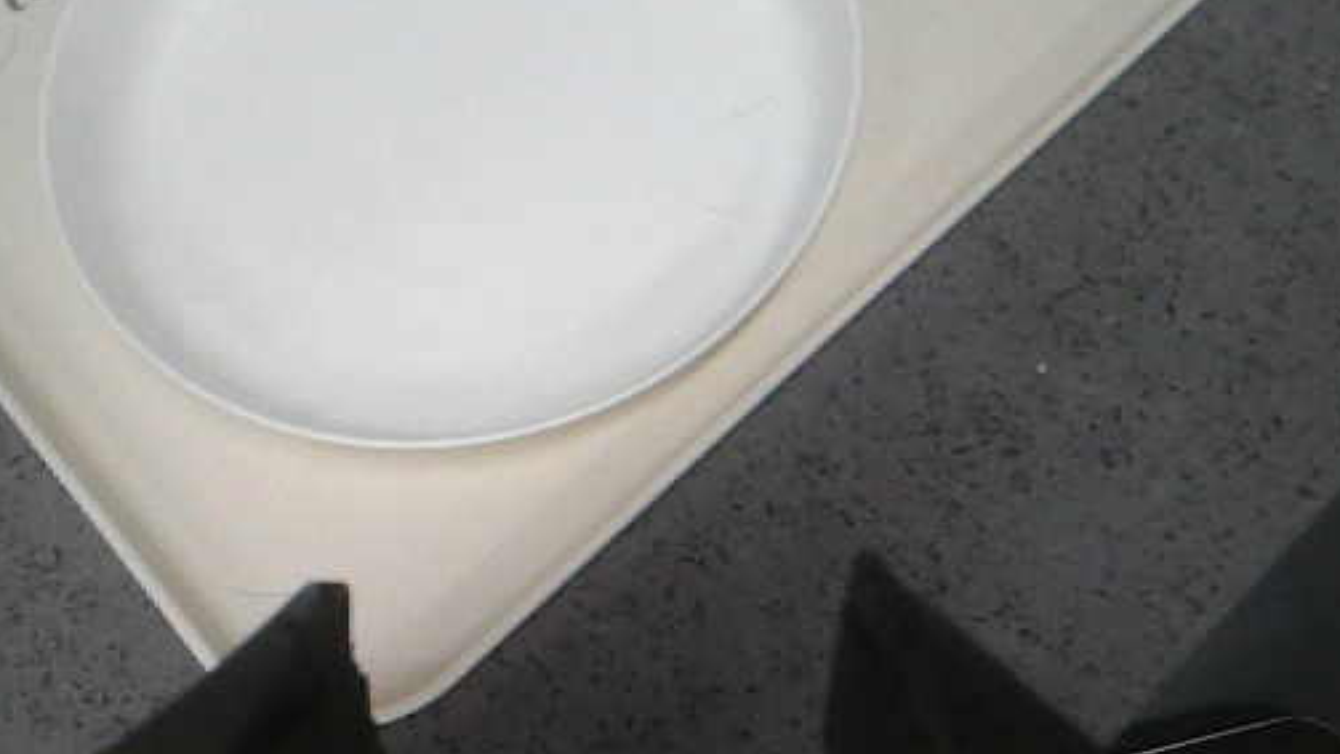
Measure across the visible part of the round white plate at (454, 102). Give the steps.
True span ≈ 18.3 cm
Edges: (43, 121), (853, 121)
Apparent span = 853 - 43 = 810 px
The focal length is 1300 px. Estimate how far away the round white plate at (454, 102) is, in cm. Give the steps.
Depth = focal length · true span / apparent span = 1300 · 18.3 / 810 = 29.4 cm
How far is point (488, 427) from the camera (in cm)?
27.5
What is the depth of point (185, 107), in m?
0.319
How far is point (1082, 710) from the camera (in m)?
0.251
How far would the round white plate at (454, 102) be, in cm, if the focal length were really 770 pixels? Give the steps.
Depth = focal length · true span / apparent span = 770 · 18.3 / 810 = 17.4 cm
